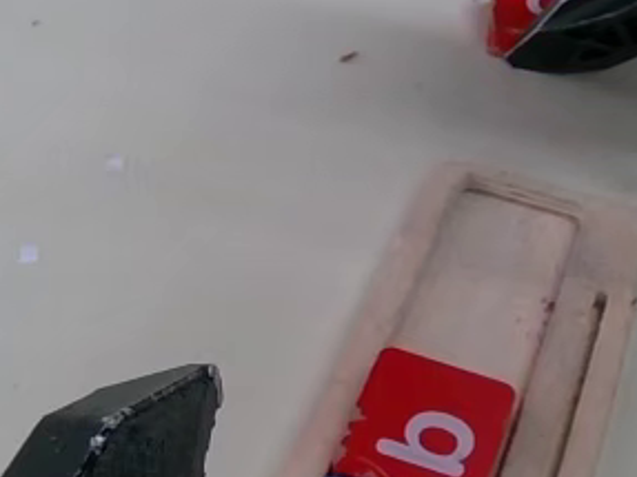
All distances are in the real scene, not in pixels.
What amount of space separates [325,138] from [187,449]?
16.1 cm

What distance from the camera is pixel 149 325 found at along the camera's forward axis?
20.5 cm

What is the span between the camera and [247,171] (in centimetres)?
23.8

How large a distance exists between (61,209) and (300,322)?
0.070 m

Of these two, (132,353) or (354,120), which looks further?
(354,120)

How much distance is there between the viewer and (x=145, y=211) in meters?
0.228

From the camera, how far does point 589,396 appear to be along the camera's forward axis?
7.28 inches

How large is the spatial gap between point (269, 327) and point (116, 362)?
1.35 inches

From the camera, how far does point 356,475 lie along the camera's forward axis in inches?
6.61

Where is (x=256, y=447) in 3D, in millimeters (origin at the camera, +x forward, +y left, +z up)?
(183, 13, -44)

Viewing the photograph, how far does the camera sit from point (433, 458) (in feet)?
0.556

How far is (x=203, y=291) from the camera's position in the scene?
0.211 meters

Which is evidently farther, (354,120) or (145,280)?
(354,120)

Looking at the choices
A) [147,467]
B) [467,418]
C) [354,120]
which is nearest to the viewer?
[147,467]

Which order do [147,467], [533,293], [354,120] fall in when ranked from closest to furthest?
[147,467] < [533,293] < [354,120]

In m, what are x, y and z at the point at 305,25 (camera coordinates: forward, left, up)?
(0.281, 0.003, 0.065)

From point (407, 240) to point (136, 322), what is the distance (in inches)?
2.62

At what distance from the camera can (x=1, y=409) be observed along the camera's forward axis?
0.192 metres

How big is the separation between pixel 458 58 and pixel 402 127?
0.118ft

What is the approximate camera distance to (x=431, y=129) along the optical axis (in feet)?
0.812

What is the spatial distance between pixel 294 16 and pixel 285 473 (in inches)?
6.24

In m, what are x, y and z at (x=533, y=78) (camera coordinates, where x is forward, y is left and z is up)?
(0.261, -0.064, 0.048)

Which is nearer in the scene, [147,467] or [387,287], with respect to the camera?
[147,467]
